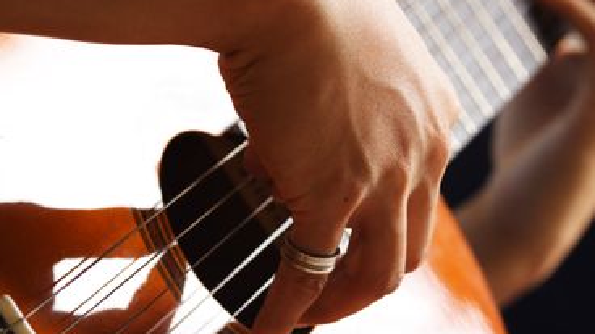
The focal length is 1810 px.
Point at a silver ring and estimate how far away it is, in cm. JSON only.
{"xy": [312, 258], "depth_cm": 59.0}
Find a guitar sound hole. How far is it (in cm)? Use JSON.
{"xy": [219, 221], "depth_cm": 64.8}
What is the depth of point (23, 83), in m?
0.613
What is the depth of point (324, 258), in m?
0.592
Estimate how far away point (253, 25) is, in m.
0.561
